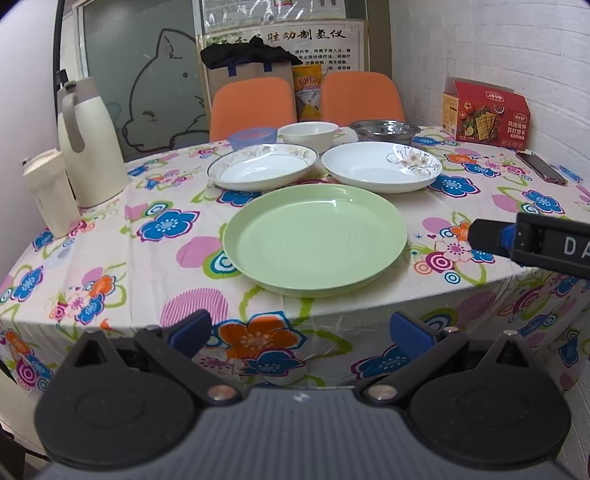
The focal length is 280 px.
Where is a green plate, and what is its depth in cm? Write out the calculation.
Position in the image: (316, 240)
Edges: (224, 249), (406, 232)
Apparent size = sqrt((406 - 224)^2 + (249 - 232)^2) = 183 px
True size: about 17.4 cm
Depth = focal length * true size / apparent size = 280 * 17.4 / 183 = 26.6 cm
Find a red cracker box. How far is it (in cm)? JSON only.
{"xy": [480, 112], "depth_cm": 50.7}
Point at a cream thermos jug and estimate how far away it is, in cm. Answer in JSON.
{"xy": [95, 167], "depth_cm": 39.0}
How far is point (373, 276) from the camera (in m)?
0.209
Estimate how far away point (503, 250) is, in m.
0.108
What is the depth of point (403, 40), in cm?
106.5
